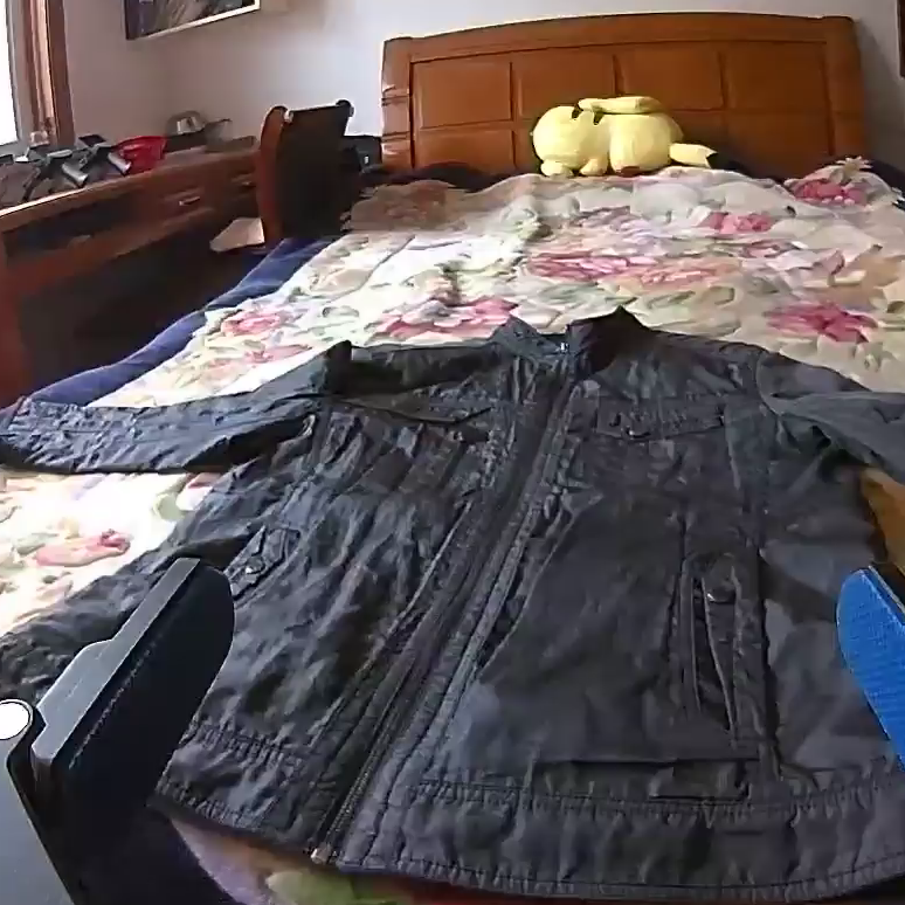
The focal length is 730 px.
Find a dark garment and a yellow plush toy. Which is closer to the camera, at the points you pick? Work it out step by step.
Dark garment: pixel (538, 580), depth ~ 42.0 cm
Yellow plush toy: pixel (589, 137), depth ~ 175.4 cm
Comparison: 42.0 < 175.4
Closer to the camera: dark garment
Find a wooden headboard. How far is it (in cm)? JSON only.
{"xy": [765, 90], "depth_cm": 184.3}
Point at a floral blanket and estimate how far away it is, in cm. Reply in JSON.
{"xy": [817, 269], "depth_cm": 107.2}
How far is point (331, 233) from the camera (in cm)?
158.8
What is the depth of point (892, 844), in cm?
20.9
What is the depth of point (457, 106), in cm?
199.0
